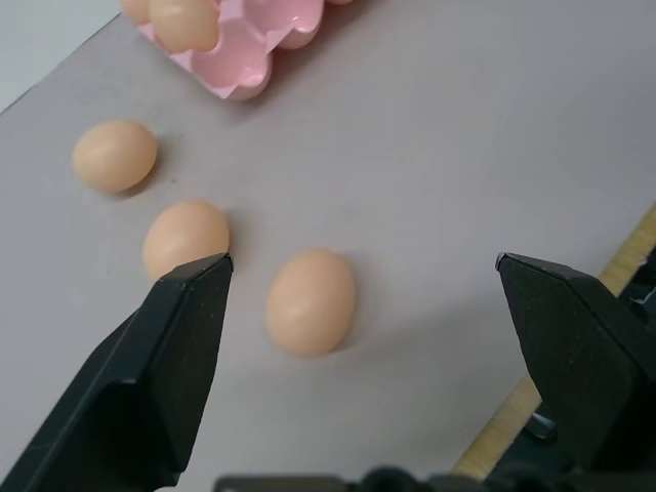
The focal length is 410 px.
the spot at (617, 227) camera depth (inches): 7
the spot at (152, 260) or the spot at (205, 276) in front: spot at (205, 276)
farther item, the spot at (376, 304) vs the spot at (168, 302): spot at (376, 304)
